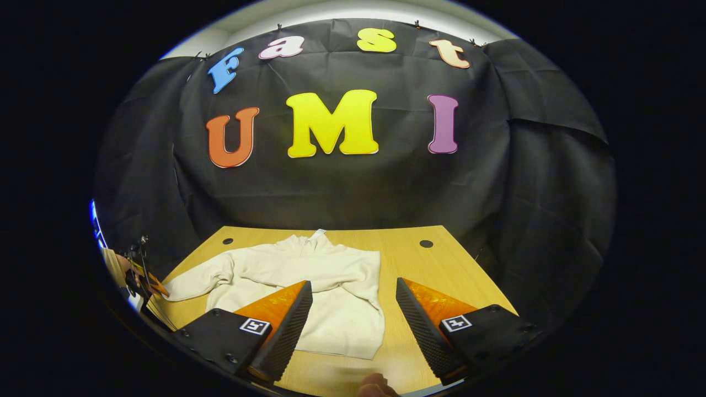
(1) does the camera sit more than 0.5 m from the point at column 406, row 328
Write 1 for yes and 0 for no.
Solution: 0
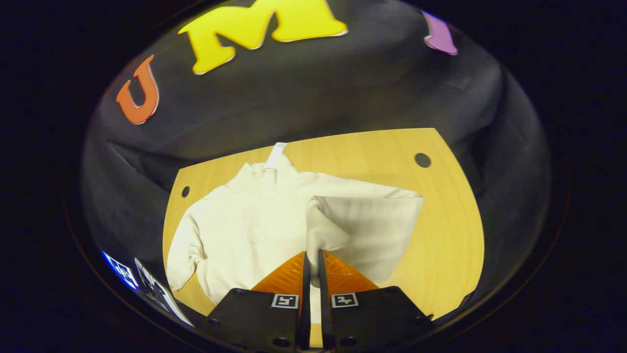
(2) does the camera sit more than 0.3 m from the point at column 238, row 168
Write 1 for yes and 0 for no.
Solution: 1
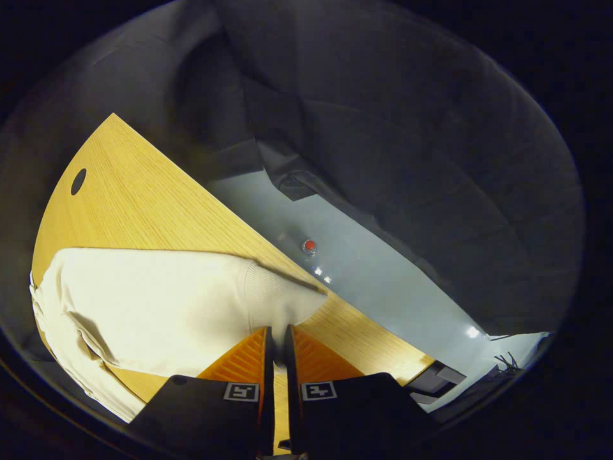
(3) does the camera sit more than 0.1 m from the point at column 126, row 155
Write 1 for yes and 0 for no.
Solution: 1
